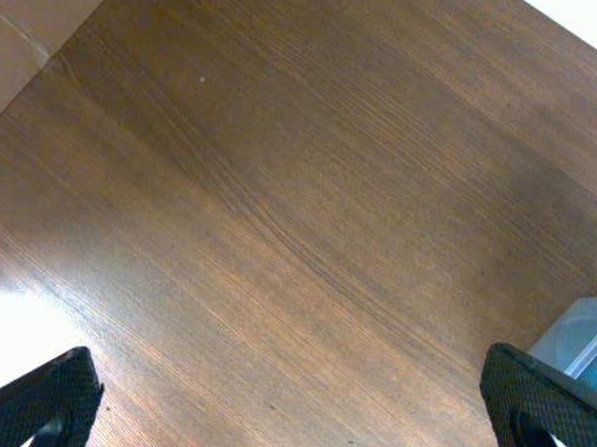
distance camera point (427, 256)
17.8 inches
Find the distance between point (222, 318) and the camera.
17.6 inches
Find the depth of point (15, 58).
17.9 inches
Find the distance between point (256, 194) and the camera.
18.3 inches
From this vantage point, how far off is point (172, 308)?
17.7 inches
Point (503, 101) is how far from the camera?
18.7 inches
What is the distance between the camera and point (131, 330)?
17.6 inches
